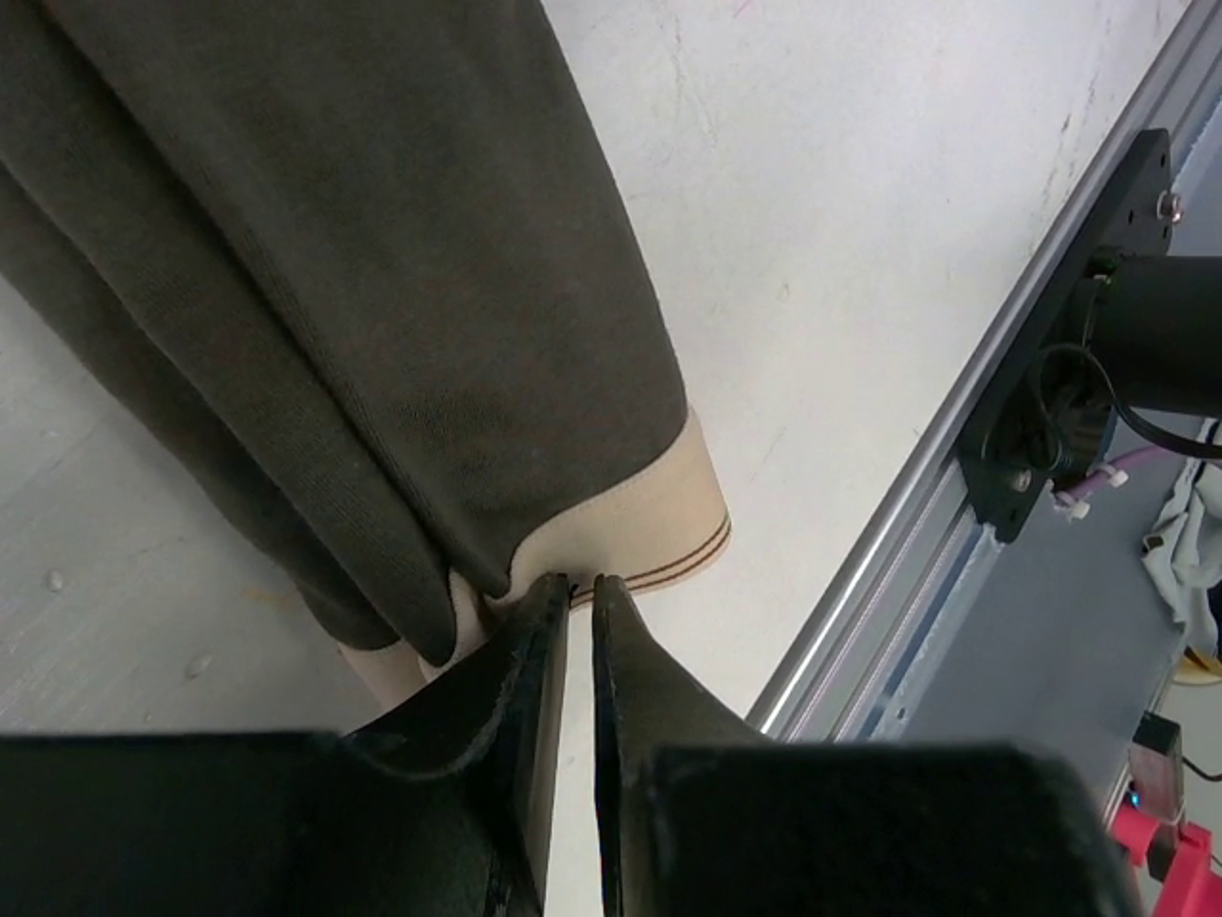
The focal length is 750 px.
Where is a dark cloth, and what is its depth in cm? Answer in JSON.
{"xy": [325, 234], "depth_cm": 10.7}
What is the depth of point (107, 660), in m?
0.109
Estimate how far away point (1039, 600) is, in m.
0.377
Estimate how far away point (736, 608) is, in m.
0.214
